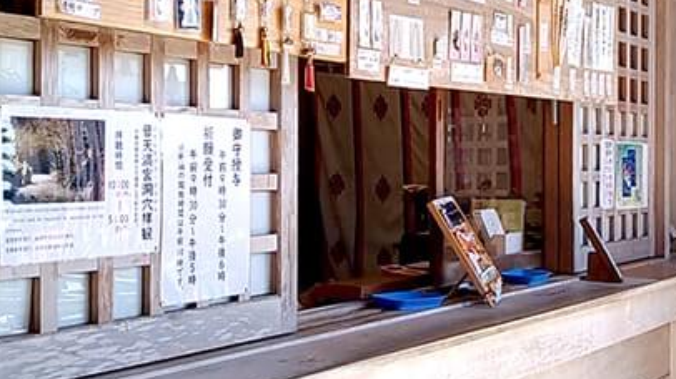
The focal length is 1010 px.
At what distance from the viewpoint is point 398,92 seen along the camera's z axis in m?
5.17

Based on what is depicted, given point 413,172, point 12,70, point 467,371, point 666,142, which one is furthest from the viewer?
point 413,172

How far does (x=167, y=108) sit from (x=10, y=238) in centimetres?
42

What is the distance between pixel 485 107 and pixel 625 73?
0.72m

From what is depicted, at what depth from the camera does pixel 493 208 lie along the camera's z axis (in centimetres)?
333

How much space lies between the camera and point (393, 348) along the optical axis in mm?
2206

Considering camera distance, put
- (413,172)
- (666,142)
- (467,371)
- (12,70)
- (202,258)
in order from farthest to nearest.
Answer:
(413,172), (666,142), (467,371), (202,258), (12,70)

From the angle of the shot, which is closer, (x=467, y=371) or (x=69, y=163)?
(x=69, y=163)

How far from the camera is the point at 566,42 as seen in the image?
3.29 m

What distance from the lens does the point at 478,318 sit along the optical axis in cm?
264

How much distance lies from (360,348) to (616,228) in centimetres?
193

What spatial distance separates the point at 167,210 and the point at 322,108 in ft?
10.1

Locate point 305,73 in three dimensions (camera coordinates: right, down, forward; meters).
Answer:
(-0.07, -0.25, 2.22)

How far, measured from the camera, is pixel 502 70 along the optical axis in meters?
2.99

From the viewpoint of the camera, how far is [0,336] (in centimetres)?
168

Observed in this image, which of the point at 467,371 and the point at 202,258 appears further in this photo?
the point at 467,371

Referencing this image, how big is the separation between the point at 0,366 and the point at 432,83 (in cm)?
143

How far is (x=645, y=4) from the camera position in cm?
401

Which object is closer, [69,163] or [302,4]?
[69,163]

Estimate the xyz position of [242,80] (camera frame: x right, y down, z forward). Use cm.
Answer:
(-20, -23, 210)

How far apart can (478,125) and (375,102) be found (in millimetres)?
1713

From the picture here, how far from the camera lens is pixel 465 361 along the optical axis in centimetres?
251

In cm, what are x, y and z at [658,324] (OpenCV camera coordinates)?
(117, 49, 364)
